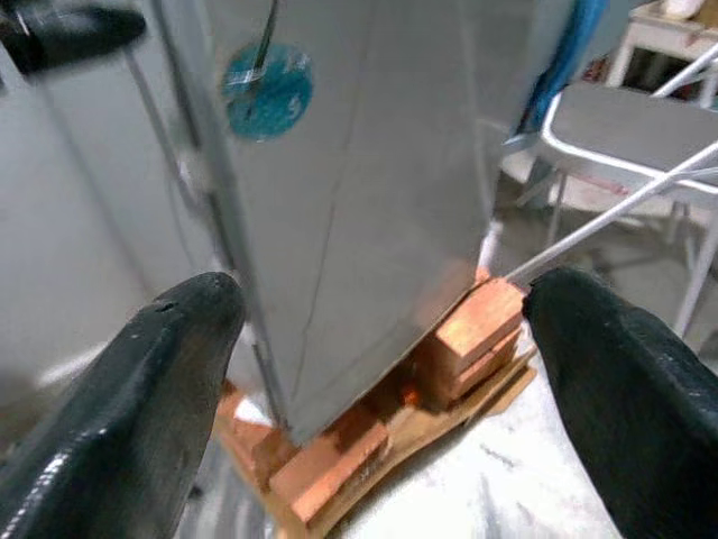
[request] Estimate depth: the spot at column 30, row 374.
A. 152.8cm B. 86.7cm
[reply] B. 86.7cm
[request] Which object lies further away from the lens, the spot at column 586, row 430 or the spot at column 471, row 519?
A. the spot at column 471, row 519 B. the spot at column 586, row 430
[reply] A. the spot at column 471, row 519
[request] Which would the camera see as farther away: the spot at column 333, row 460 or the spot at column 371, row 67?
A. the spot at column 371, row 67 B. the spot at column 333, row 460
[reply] B. the spot at column 333, row 460
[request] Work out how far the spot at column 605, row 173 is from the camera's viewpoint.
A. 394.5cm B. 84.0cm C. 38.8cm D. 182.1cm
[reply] B. 84.0cm
